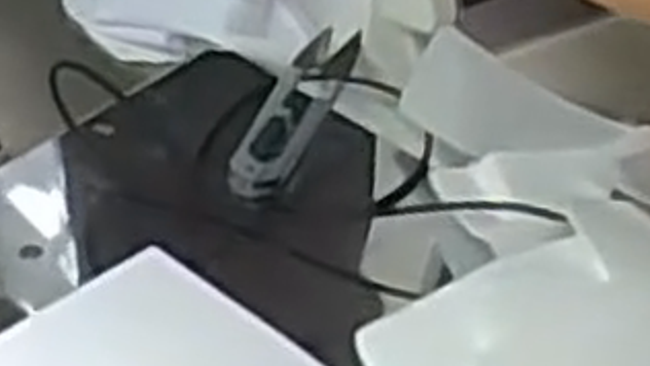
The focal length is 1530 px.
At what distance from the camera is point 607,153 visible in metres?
0.502

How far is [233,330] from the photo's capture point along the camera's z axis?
18.46 inches

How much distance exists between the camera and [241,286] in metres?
0.486

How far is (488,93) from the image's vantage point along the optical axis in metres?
0.522

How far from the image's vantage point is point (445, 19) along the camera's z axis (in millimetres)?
512

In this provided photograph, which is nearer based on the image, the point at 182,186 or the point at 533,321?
the point at 533,321

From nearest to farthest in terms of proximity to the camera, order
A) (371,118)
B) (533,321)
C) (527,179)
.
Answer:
(533,321) < (527,179) < (371,118)

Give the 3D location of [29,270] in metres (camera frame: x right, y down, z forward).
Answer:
(-0.097, 0.029, 0.496)

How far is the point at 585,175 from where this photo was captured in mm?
499

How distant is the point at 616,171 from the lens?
49.9 cm

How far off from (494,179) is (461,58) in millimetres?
46

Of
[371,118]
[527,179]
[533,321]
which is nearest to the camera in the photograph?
[533,321]

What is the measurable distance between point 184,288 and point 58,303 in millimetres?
40

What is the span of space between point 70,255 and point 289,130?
0.302 ft

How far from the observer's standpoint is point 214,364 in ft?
1.506

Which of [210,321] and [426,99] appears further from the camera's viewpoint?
[426,99]

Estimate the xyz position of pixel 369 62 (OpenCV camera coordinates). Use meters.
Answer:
(0.017, -0.046, 0.581)

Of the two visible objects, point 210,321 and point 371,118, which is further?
point 371,118

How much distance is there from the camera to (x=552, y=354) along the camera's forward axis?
444 mm

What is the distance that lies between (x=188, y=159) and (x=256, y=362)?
0.114 metres

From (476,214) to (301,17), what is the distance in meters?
0.162

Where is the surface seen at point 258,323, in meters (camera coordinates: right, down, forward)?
(-0.021, 0.043, 0.472)
